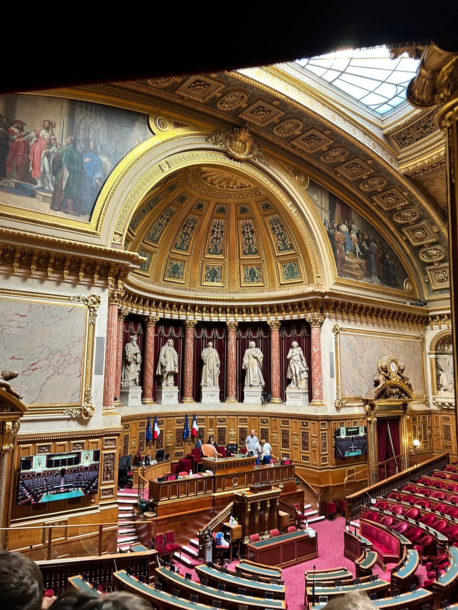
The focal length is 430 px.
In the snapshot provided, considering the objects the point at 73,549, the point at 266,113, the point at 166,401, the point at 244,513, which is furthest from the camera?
the point at 166,401

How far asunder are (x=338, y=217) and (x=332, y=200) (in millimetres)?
829

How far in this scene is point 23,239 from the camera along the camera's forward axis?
1152cm

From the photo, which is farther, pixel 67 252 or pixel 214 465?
pixel 214 465

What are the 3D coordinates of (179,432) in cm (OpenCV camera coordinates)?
(-220, 569, 1944)

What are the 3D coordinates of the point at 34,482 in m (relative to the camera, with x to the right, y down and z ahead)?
(-4.91, 4.49, 10.95)

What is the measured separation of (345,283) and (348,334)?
91.5 inches

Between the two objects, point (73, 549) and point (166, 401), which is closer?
point (73, 549)

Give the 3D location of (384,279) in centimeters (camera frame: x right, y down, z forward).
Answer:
(799, -131, 2233)

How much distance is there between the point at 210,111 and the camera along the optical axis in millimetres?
16312

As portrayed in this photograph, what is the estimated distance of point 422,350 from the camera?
77.2ft

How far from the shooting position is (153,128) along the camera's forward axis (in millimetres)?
15281

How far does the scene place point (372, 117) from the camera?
18672mm

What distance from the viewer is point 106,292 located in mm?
13273

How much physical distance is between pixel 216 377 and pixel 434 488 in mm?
10162

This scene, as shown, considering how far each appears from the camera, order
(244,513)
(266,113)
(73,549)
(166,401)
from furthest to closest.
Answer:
(166,401) → (266,113) → (244,513) → (73,549)

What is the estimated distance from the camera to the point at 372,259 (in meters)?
21.8

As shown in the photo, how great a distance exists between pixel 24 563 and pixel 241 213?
19851 millimetres

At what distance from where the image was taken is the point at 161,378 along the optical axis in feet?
65.4

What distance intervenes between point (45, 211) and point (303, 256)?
36.9 feet

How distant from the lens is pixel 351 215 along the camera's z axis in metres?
21.2

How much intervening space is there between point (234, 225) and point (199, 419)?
9.43 metres

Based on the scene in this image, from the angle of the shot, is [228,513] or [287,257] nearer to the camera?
[228,513]
